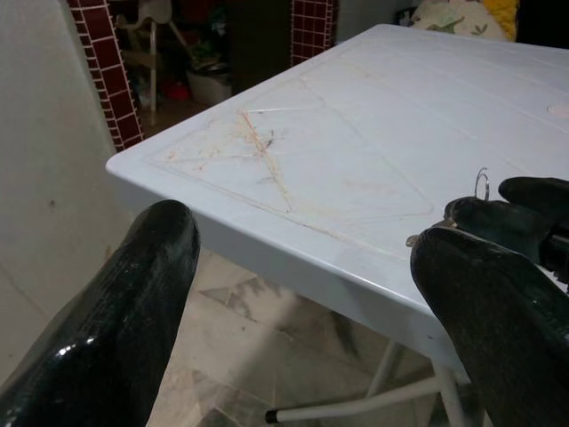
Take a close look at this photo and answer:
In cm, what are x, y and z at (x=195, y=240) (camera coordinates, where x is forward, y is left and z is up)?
(9.7, 2.4, -0.8)

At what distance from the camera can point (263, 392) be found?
2.802 ft

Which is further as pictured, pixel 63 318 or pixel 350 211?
pixel 350 211

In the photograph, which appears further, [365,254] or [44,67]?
[44,67]

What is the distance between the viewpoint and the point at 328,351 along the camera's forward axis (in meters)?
0.921

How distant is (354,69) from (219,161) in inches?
13.57

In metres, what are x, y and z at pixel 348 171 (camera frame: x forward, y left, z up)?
(0.334, -0.058, 0.037)

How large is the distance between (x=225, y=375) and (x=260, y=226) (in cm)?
74.4

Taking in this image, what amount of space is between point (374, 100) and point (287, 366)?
69.0cm

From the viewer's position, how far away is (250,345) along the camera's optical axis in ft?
3.089

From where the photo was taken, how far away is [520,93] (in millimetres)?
506

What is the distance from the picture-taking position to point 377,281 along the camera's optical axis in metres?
0.227

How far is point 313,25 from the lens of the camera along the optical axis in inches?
50.28

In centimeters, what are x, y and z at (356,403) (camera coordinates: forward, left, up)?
(73.5, -14.5, -39.4)

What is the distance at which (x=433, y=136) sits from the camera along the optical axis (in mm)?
394

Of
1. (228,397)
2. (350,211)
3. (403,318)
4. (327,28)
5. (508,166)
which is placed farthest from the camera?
(327,28)

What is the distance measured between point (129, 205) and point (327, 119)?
0.779 feet

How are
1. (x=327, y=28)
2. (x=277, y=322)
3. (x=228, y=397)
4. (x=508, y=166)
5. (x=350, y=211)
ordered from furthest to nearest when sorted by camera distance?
(x=327, y=28), (x=277, y=322), (x=228, y=397), (x=508, y=166), (x=350, y=211)

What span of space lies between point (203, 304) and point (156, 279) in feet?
3.391

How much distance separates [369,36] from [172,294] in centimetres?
87.2

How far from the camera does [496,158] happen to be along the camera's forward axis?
355 millimetres

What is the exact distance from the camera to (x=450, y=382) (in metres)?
0.515

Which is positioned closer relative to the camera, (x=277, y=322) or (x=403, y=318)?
(x=403, y=318)
